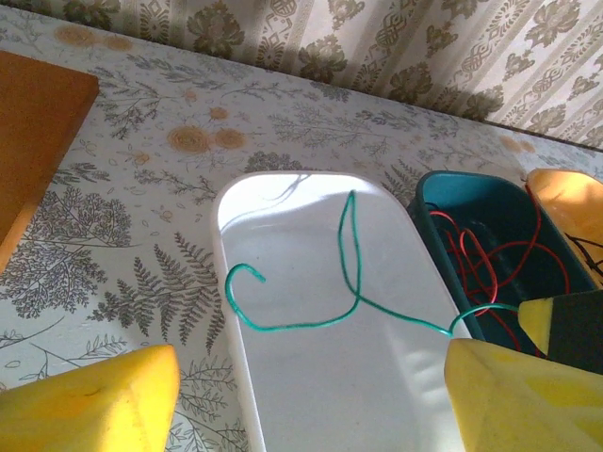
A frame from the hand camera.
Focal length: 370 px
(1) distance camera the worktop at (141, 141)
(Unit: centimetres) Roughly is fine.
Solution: It's roughly 34 centimetres from the lens.
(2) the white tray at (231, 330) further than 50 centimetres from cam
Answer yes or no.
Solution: no
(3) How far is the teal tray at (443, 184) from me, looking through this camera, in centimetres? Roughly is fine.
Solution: Looks like 37 centimetres.
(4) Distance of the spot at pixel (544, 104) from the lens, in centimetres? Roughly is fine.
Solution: Roughly 60 centimetres from the viewpoint.
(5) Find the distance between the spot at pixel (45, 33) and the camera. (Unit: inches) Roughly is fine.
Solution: Maybe 15 inches.
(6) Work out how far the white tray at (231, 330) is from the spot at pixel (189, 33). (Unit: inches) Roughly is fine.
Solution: Roughly 15 inches in a straight line.
